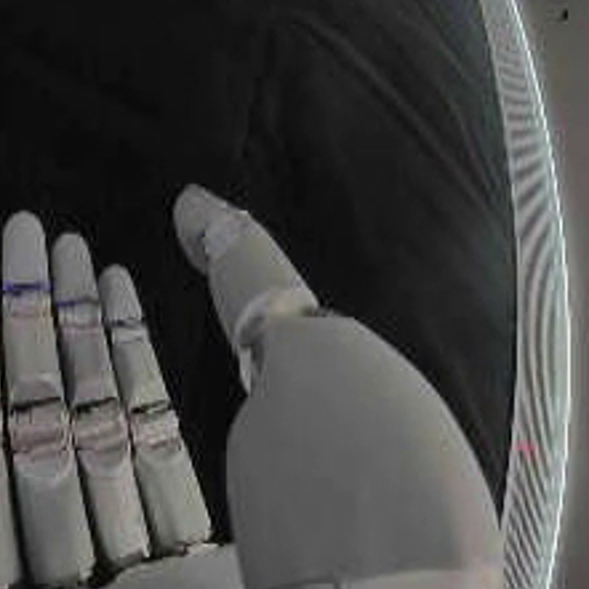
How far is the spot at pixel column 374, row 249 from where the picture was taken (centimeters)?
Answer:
Roughly 92.4 centimeters.
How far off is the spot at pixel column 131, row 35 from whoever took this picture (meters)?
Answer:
Roughly 0.619 meters.
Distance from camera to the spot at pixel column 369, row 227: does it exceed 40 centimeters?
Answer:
Yes
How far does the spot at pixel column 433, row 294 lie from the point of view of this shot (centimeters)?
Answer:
Estimated at 103.4 centimeters.
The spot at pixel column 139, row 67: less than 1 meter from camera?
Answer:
Yes
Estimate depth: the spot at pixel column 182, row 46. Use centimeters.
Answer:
68.4 centimeters.
